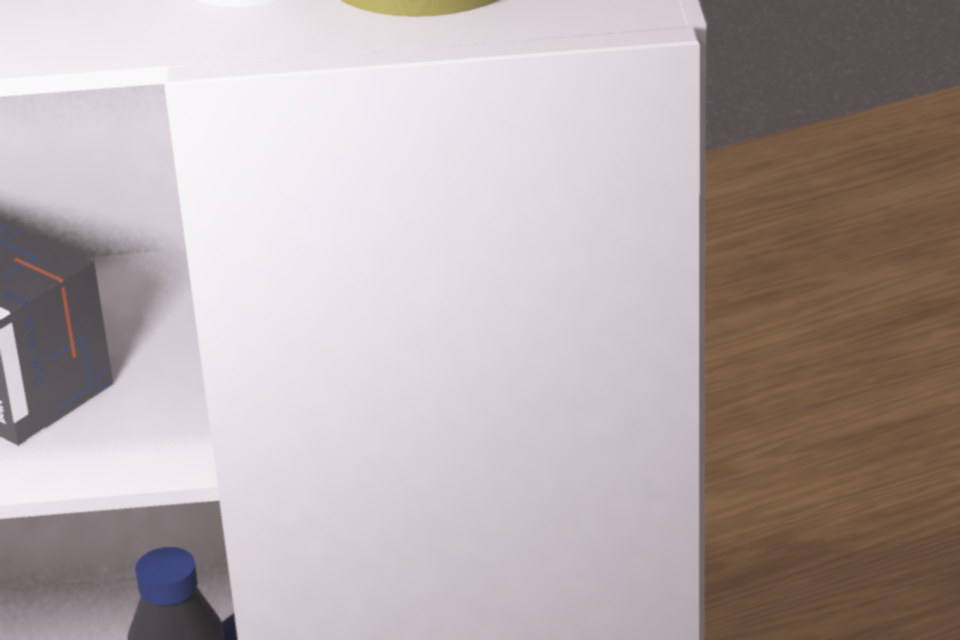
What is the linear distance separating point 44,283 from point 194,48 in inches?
7.23

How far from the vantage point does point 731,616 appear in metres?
1.788

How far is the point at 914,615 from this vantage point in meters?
1.779

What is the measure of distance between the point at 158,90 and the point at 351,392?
249 mm

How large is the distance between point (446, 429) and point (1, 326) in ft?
0.707

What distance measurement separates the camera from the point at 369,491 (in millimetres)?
1182

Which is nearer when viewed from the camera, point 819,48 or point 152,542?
point 152,542

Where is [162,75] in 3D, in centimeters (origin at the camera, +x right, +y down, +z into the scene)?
(-13.4, -10.3, 107.0)

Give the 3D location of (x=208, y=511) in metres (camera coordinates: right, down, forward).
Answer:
(-0.157, 0.111, 1.468)

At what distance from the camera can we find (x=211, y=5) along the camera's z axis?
1.113m

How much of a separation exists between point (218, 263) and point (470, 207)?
11.3 centimetres

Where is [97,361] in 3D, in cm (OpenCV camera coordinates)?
(-18.8, 2.0, 125.0)

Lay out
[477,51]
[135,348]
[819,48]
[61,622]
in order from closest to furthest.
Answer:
[477,51], [135,348], [61,622], [819,48]

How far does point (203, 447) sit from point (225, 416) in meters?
0.071

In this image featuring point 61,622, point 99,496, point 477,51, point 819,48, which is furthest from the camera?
point 819,48

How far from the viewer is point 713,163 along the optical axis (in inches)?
90.81

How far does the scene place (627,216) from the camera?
1.109m

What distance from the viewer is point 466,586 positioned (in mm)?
1218

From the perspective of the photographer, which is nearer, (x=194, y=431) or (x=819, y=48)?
(x=194, y=431)

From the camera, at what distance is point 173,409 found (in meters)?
1.246

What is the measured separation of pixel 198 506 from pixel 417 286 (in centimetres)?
39.0

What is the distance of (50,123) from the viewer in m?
1.320
